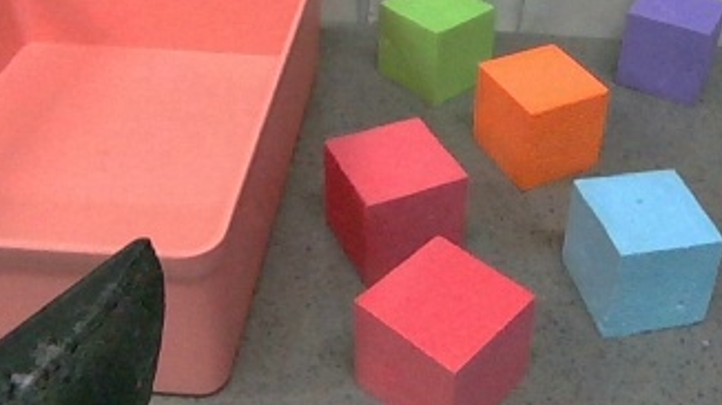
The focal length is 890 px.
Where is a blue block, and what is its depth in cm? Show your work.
Position in the image: (645, 248)
Endpoints: (634, 172), (652, 329)
Apparent size = √((652 − 634)² + (329 − 172)²) = 158 px
Real size ≈ 8.3 cm
Distance = focal length × real size ÷ apparent size = 890 × 8.3 ÷ 158 = 46.8 cm
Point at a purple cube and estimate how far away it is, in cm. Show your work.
Position in the image: (674, 23)
Endpoints: (625, 30), (713, 54)
Apparent size = √((713 − 625)² + (54 − 30)²) = 91 px
Real size ≈ 6.4 cm
Distance = focal length × real size ÷ apparent size = 890 × 6.4 ÷ 91 = 62.6 cm
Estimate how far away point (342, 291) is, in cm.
48.0
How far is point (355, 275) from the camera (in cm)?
49.0
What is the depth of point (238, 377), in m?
0.429
